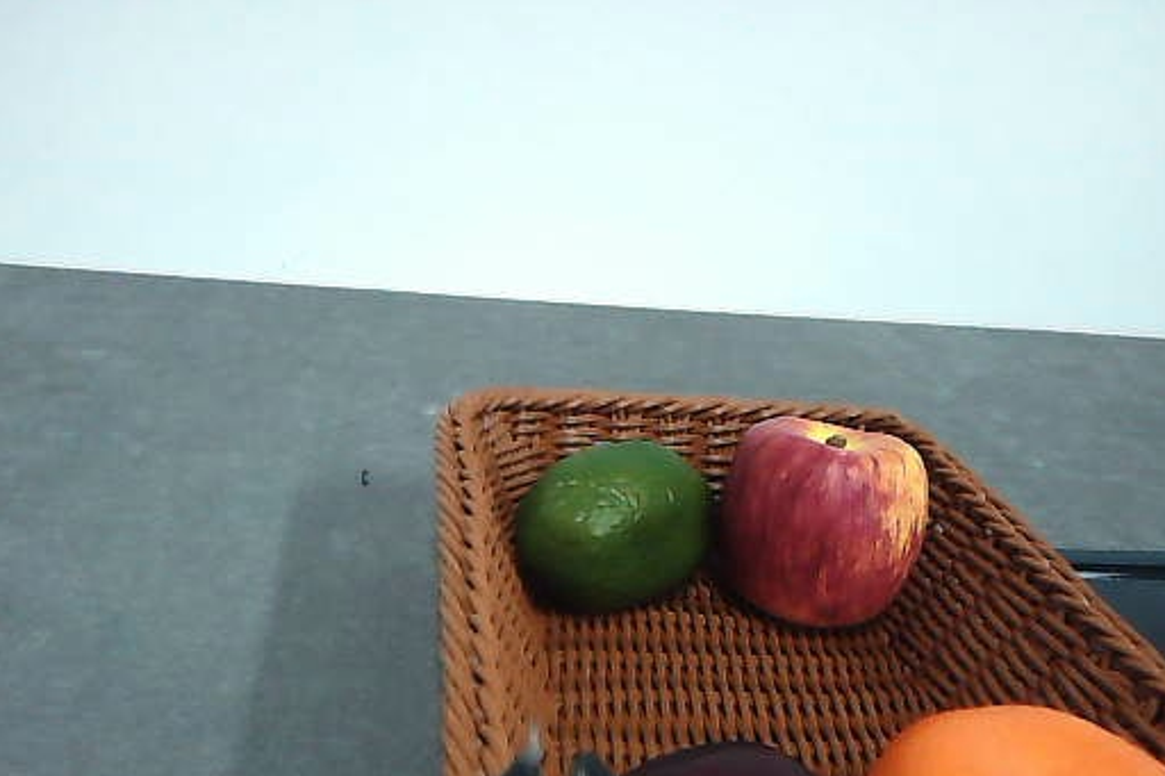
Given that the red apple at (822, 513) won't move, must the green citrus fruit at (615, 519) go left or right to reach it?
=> right
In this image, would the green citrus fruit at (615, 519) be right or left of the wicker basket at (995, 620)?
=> left
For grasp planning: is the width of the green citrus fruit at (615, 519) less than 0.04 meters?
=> nope
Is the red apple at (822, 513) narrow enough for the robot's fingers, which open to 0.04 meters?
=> nope
